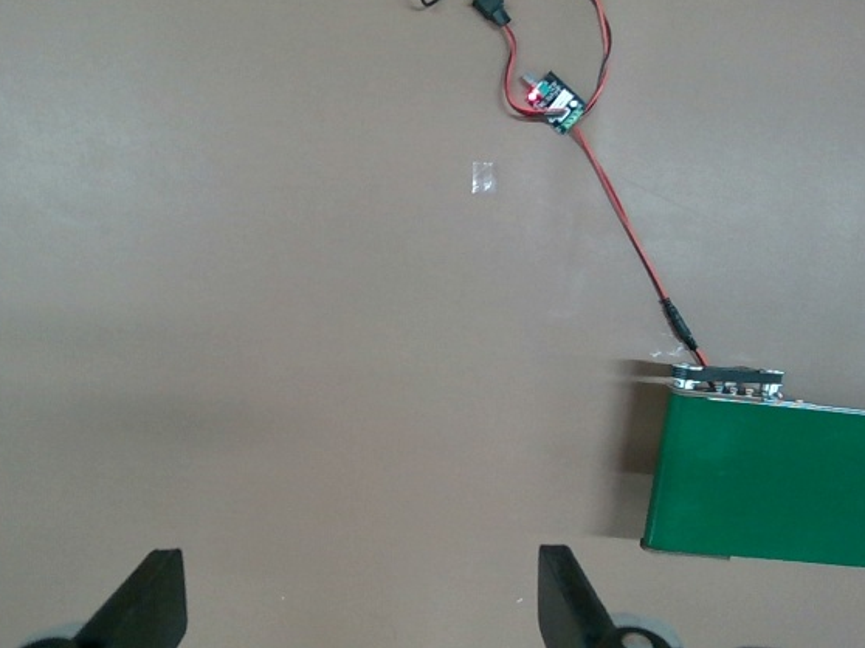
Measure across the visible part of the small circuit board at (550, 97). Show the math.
Real size ≈ 5.2 cm
Endpoints: (535, 82), (574, 121)
Size in pixels = √((574 − 535)² + (121 − 82)²) = 55 px
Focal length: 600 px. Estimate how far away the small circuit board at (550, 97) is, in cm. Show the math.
Distance from the camera = focal length × real size / size in pixels = 600 × 5.2 / 55 = 56.7 cm
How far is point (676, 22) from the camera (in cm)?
55.8
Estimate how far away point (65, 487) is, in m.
0.60
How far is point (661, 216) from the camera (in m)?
0.58
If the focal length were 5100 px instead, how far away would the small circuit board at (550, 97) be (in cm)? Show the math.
Distance from the camera = focal length × real size / size in pixels = 5100 × 5.2 / 55 = 482.2 cm
